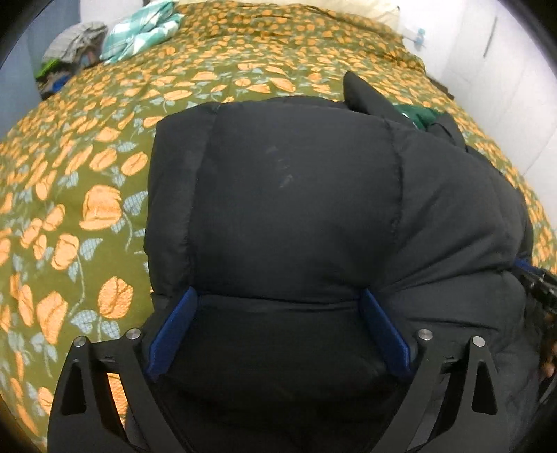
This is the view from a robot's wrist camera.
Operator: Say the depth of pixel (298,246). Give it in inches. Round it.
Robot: Approximately 4 inches.
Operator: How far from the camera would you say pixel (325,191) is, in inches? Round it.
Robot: Approximately 4 inches.
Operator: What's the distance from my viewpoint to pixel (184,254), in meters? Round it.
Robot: Approximately 0.10 meters.
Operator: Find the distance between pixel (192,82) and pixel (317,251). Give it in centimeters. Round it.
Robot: Approximately 35 centimeters.
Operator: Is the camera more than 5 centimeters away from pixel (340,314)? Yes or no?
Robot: Yes.
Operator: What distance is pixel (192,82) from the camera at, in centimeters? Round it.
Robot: Approximately 28 centimeters.
